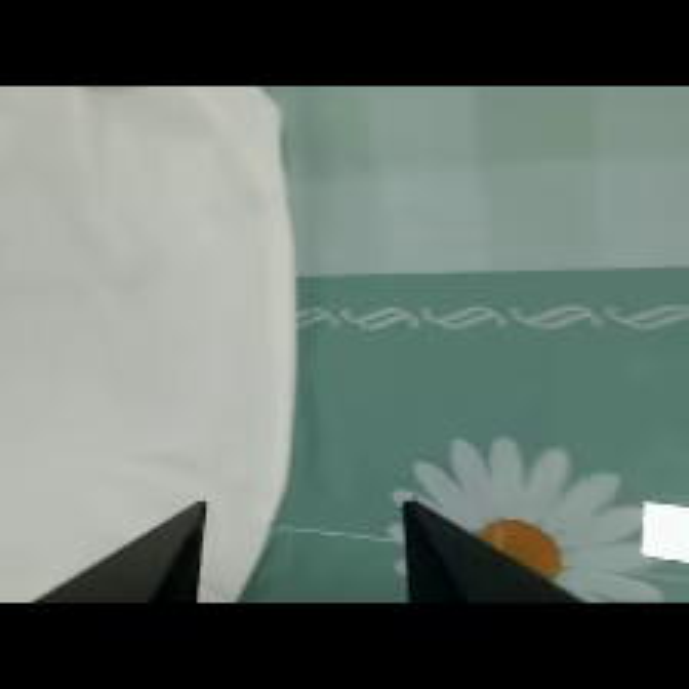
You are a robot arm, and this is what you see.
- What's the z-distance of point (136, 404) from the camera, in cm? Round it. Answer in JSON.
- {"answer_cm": 38}
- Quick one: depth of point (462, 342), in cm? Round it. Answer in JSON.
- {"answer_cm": 30}
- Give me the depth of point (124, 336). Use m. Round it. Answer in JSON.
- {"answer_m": 0.36}
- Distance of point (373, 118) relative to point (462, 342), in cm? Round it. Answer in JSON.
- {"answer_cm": 10}
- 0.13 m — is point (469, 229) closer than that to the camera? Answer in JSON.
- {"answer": false}
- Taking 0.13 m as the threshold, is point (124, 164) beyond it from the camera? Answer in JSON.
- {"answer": true}
